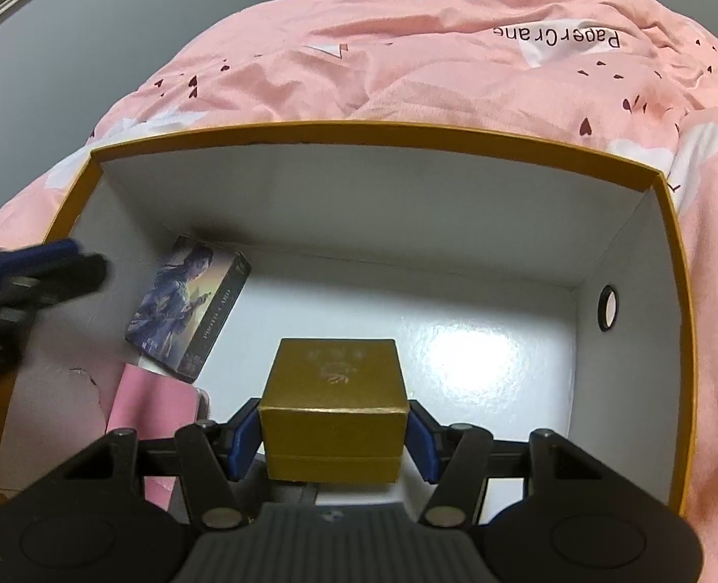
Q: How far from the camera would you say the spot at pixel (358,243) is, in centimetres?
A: 21.4 centimeters
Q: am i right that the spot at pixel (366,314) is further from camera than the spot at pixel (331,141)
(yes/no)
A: Yes
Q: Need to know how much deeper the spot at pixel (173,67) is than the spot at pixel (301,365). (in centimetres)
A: 28.7 centimeters
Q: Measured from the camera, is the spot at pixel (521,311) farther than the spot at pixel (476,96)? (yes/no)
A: No
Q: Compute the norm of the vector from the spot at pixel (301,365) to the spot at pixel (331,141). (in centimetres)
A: 9.0 centimeters
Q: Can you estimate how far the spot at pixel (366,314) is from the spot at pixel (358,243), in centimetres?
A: 4.1 centimeters
